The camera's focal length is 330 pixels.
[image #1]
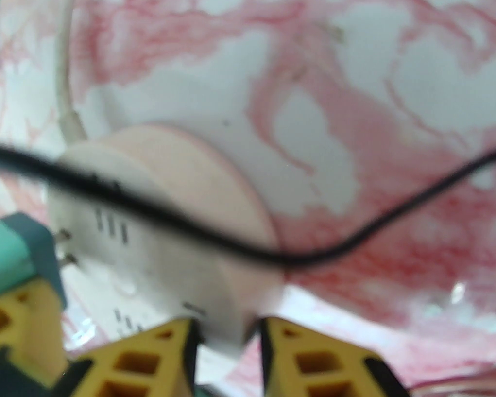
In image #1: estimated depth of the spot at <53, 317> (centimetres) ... 8.7
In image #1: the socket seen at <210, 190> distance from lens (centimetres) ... 8.7
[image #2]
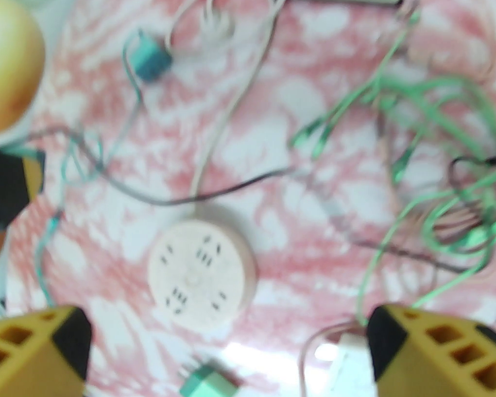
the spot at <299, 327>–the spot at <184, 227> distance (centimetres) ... 13.5
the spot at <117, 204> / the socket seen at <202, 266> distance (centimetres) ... 15.4
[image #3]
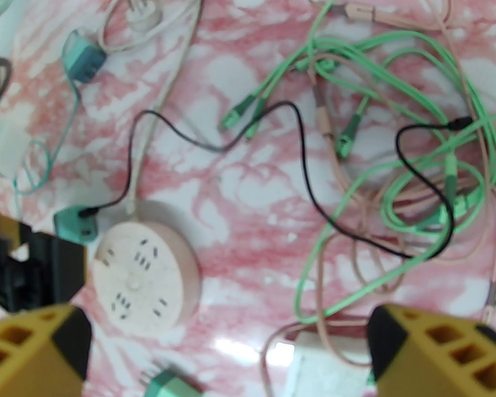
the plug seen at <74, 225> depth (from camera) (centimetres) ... 28.3
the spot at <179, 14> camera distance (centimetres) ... 27.2
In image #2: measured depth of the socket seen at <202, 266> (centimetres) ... 27.5
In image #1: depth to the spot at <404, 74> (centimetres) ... 6.8
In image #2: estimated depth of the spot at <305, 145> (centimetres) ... 28.0
